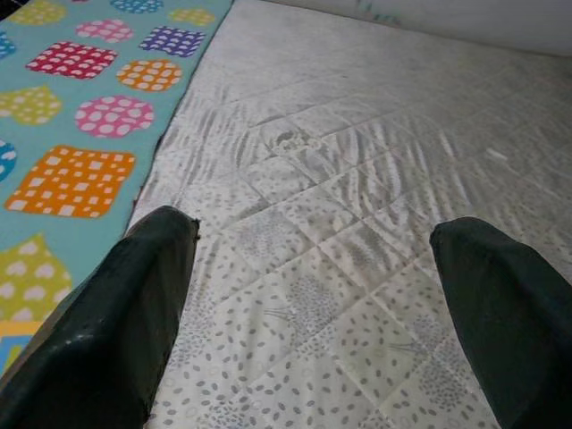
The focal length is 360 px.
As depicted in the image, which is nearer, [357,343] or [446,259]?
[446,259]

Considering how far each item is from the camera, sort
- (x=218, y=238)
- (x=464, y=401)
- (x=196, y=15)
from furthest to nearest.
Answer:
(x=196, y=15) > (x=218, y=238) > (x=464, y=401)

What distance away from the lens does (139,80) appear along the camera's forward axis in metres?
0.733

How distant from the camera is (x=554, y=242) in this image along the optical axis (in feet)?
1.966

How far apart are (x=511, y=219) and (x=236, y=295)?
1.600ft

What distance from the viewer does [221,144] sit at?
64.1 centimetres

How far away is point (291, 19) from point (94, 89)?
0.658 meters

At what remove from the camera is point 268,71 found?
0.849 metres

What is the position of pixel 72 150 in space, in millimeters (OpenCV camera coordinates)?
(-330, -97, 570)

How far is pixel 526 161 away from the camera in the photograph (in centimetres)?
76.2

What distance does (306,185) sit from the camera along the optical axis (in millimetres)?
600

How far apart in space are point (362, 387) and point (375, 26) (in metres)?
1.137

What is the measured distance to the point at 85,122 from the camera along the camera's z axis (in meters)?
0.621

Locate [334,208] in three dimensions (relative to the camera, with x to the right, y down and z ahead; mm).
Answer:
(78, -7, 574)

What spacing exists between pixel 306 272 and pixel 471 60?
38.67 inches

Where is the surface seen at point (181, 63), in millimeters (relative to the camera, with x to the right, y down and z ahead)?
(-229, -333, 811)

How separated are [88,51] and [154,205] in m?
0.482

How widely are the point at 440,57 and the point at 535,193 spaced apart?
574mm

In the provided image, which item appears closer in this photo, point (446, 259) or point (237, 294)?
point (446, 259)

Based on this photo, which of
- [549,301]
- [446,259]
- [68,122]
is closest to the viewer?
[549,301]

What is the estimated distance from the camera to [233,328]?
41.8 cm

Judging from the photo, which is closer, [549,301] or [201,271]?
[549,301]

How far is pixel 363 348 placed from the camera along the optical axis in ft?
1.389
